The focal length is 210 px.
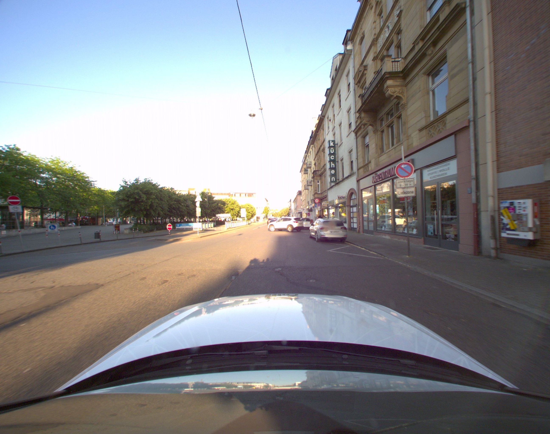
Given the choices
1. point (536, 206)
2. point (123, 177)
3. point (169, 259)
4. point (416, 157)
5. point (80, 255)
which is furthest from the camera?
point (123, 177)

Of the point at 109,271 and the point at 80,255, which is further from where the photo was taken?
the point at 80,255

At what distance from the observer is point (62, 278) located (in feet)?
18.5

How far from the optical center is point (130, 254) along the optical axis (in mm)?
9764

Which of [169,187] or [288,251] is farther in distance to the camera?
[169,187]

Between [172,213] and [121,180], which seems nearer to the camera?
[121,180]

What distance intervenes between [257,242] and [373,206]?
28.4 ft

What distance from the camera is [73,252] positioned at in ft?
41.5

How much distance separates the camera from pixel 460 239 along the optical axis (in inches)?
297

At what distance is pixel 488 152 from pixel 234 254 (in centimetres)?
925

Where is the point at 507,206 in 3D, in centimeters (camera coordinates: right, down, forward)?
(637, -25, 573)

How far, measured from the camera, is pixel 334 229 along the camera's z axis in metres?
12.0

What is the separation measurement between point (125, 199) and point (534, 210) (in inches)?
1287

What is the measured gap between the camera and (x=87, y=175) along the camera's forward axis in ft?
143

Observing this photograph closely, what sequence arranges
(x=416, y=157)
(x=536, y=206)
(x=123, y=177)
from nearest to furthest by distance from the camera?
(x=536, y=206) < (x=416, y=157) < (x=123, y=177)

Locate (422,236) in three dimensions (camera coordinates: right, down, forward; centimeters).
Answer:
(673, 96, 962)

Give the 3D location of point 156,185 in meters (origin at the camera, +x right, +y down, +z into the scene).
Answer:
(-18.36, -4.44, 30.82)

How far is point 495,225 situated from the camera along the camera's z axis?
6374 millimetres

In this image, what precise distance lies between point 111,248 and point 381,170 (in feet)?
60.7

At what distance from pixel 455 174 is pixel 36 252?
2299 cm

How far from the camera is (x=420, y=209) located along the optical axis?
32.0 ft

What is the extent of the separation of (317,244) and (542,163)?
833 centimetres

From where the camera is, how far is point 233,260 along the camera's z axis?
7269 millimetres
